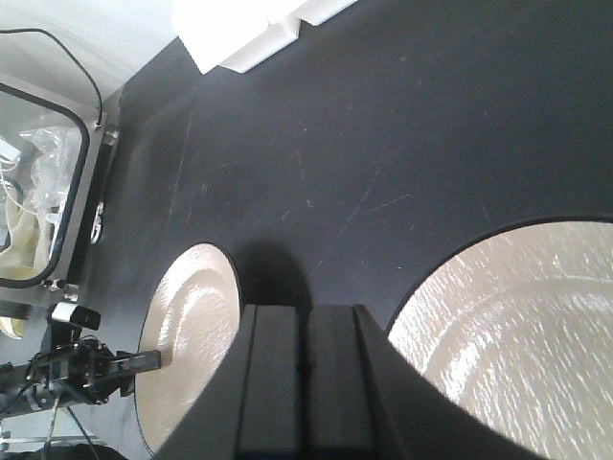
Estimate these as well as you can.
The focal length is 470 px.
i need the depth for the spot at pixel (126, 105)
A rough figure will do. 107 cm
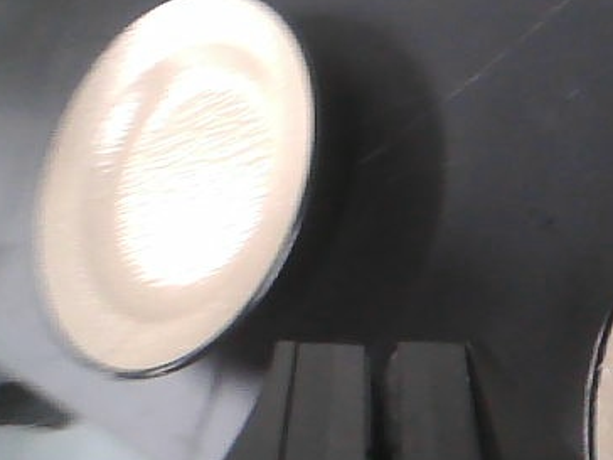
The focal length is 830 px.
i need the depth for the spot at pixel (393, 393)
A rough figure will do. 11 cm
